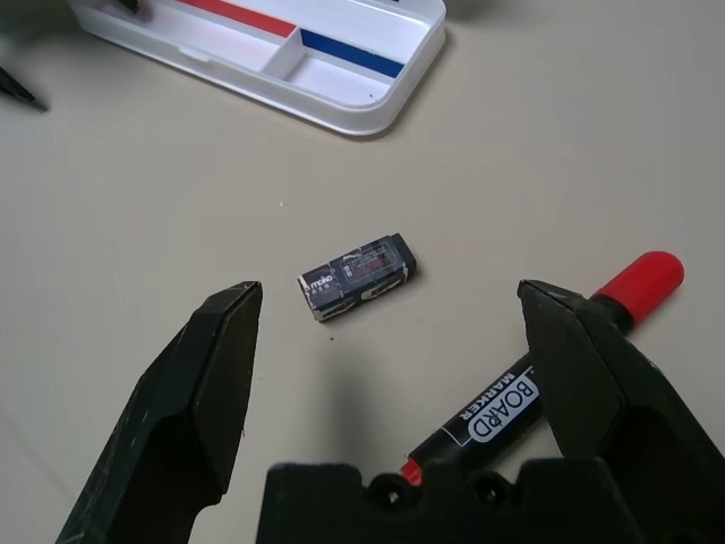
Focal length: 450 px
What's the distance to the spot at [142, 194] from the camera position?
19.9 centimeters
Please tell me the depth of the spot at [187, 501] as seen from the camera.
8.1 centimeters
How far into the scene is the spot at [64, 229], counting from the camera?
19.8 centimeters
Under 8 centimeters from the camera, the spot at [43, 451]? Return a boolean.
false
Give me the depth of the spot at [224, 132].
21.0 centimeters
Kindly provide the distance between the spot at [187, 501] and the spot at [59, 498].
10.8 centimeters
